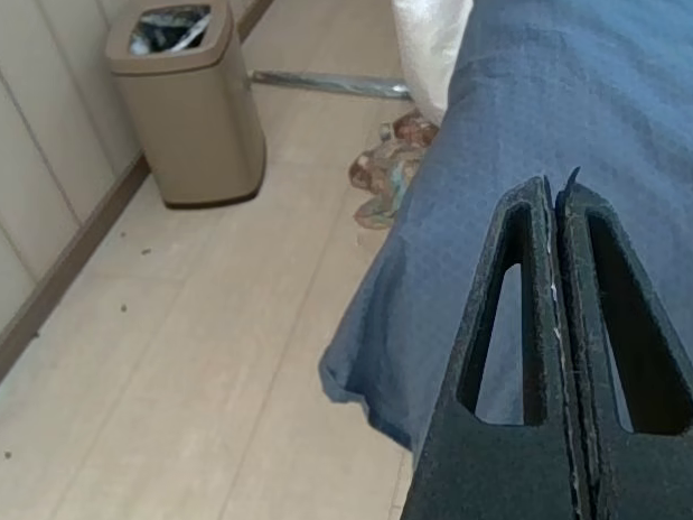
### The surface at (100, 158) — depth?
54.3 in.

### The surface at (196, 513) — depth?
41.2 in.

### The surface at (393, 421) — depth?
21.0 in.

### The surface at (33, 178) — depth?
49.0 in.

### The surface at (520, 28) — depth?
20.7 in.

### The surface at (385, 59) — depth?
65.2 in.

